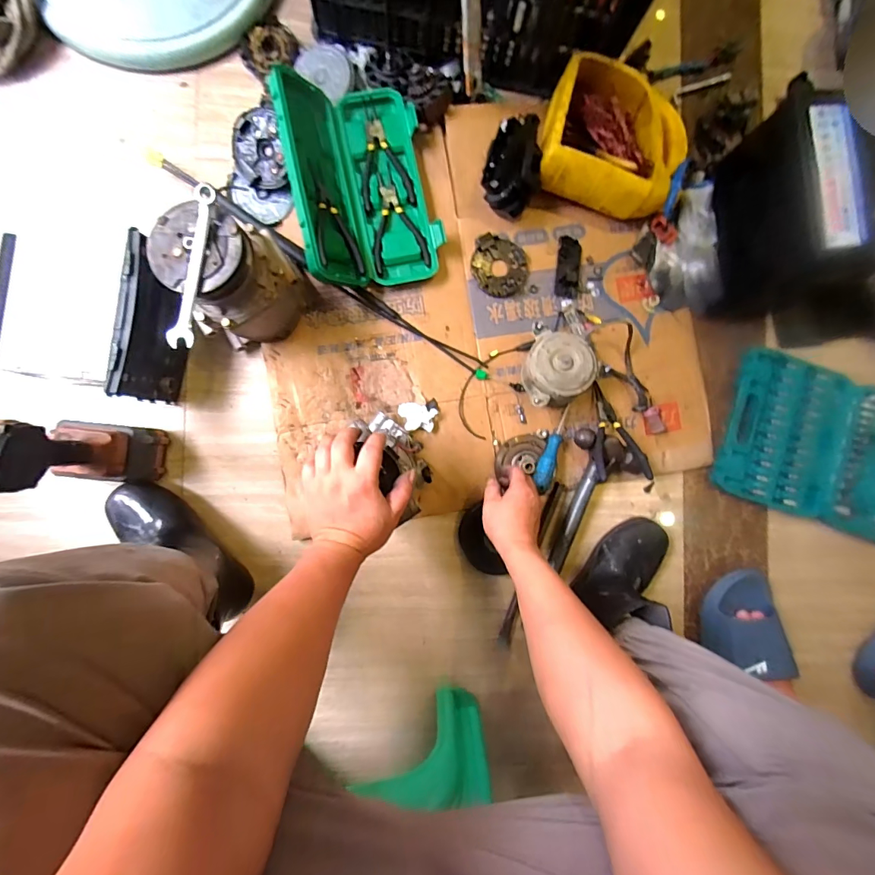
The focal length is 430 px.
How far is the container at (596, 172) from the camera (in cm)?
65.2
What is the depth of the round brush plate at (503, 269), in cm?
68.1
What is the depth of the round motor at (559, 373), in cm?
65.2
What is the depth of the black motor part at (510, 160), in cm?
64.6
